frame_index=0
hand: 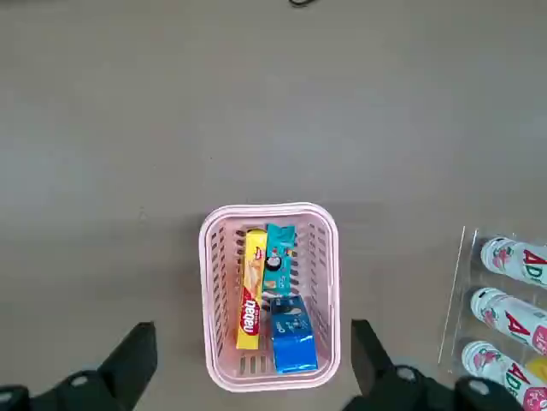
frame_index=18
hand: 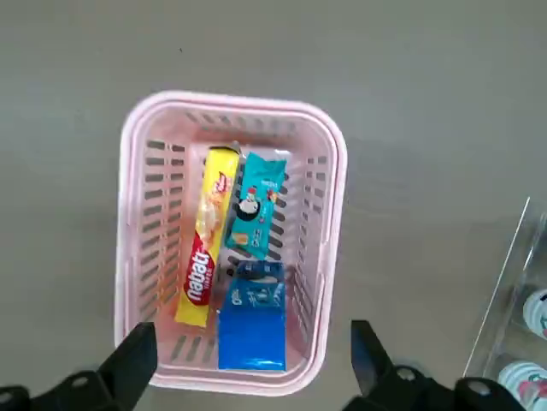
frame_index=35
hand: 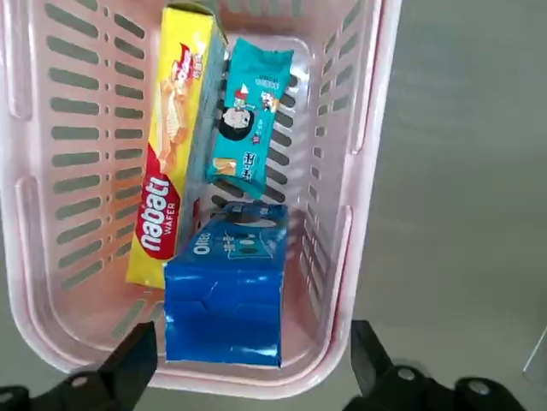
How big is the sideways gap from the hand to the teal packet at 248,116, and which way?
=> Left: 13mm
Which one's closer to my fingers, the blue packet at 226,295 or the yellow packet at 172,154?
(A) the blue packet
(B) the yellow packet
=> A
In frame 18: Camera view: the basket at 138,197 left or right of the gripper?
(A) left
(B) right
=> A
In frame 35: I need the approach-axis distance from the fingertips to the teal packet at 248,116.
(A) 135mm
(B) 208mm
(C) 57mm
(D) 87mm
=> A
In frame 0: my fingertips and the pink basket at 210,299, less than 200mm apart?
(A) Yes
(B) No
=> B
